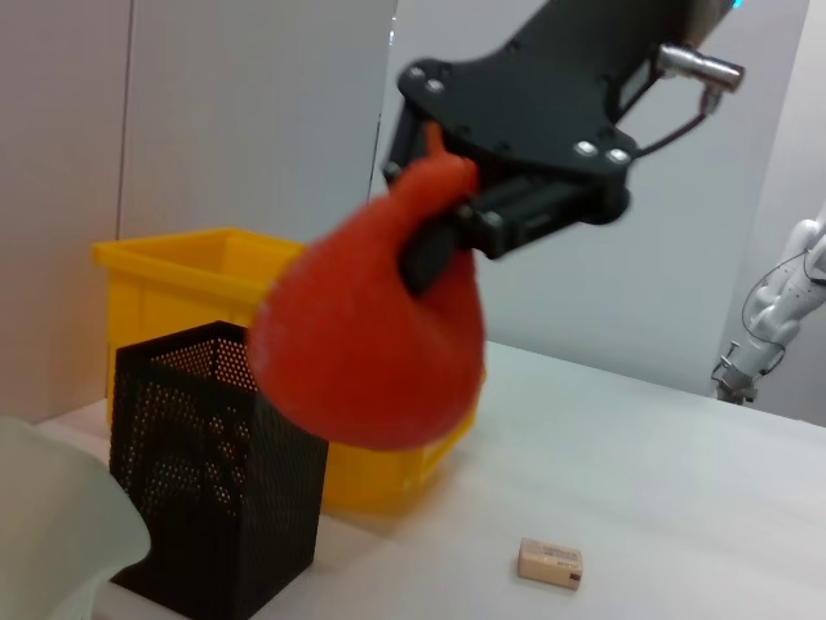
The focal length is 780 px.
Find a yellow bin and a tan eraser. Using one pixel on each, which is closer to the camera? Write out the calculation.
Yellow bin: at (173, 283), depth ≈ 45.2 cm
Tan eraser: at (546, 562), depth ≈ 41.1 cm
Compare the depths: 41.1 < 45.2
Closer to the camera: tan eraser
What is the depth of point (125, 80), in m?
0.504
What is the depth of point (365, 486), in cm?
43.9
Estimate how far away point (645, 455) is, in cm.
60.8
